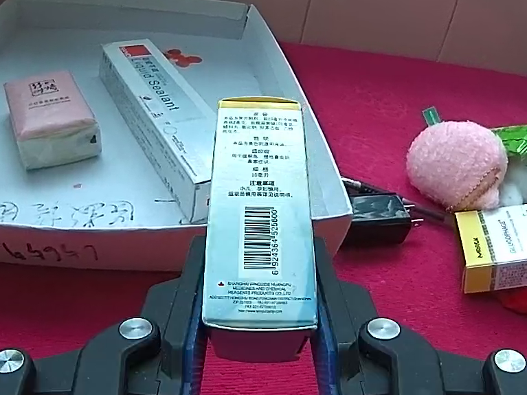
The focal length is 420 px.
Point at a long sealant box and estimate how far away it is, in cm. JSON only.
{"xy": [158, 121], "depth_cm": 24.3}
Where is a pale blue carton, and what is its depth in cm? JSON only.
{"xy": [261, 210], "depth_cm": 10.0}
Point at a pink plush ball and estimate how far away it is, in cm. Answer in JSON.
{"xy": [457, 162], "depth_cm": 25.3}
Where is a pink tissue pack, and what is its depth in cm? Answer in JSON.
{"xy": [51, 121], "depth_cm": 22.5}
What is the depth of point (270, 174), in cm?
10.7
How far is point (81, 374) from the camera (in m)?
0.064
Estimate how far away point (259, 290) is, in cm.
8.7
